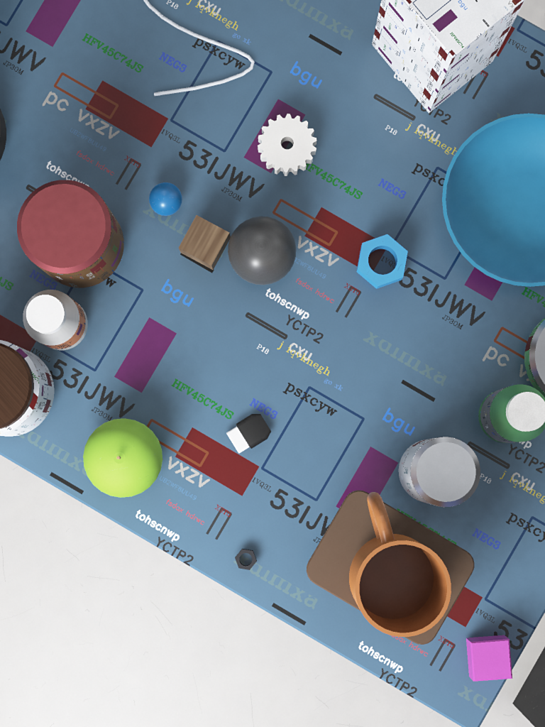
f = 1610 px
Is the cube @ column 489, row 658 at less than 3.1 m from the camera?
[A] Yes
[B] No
[A]

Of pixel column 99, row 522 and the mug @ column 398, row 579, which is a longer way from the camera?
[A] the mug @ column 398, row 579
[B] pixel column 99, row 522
[B]

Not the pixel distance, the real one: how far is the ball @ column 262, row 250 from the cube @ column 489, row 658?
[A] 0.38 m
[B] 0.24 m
[A]

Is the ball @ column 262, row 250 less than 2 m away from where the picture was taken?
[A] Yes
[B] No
[A]

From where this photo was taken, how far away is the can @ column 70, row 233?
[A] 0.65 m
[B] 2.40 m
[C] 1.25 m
[C]

